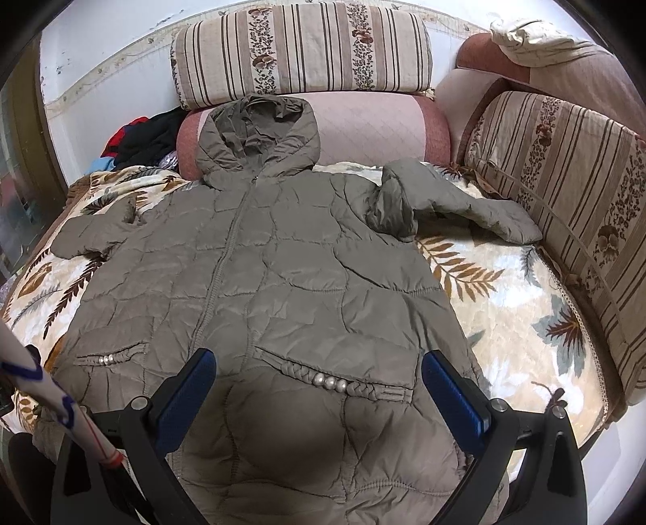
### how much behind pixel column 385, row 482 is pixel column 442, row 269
Pixel column 442, row 269 is 0.188 metres farther back.

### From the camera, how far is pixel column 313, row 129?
Roughly 0.479 metres from the viewpoint.

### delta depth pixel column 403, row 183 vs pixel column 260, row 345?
My estimate is 0.099 metres.

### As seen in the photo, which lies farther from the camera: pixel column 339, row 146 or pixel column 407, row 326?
Farther: pixel column 339, row 146

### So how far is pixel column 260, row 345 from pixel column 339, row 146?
0.552 metres or so.

